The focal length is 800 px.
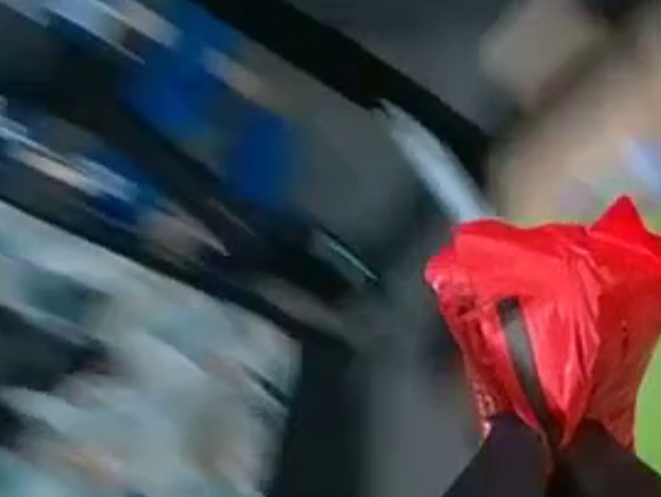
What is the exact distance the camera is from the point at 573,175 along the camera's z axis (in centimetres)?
60.5

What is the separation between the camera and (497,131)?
0.73 meters

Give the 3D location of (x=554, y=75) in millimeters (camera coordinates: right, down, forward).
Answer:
(196, -152, 687)

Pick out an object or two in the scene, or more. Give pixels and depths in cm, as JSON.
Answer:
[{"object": "red candy", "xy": [551, 318], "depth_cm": 9.9}]

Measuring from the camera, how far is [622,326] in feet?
0.32

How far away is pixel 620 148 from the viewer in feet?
1.85

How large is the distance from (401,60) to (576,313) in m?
0.63

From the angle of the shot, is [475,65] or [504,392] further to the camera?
[475,65]

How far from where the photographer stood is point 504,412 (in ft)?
0.33

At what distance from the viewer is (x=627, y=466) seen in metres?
0.08

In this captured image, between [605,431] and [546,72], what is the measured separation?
0.64 m

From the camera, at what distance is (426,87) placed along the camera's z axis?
702mm

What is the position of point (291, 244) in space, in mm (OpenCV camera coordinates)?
(-38, -3, 873)

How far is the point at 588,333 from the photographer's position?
9.6 cm

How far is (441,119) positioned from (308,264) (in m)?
0.25

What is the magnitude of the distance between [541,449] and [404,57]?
2.113 ft
